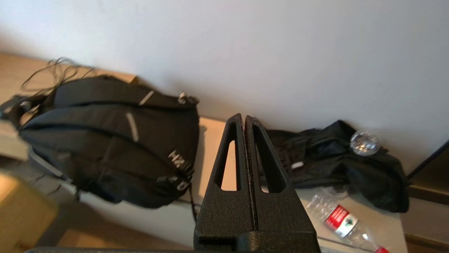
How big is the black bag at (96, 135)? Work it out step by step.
Real size ≈ 47.9 cm
Endpoints: (8, 113), (193, 160)
Apparent size = sqrt((193 - 8)^2 + (160 - 113)^2) = 191 px
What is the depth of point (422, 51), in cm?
51.3
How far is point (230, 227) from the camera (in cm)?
7.2
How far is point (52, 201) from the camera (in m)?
1.041
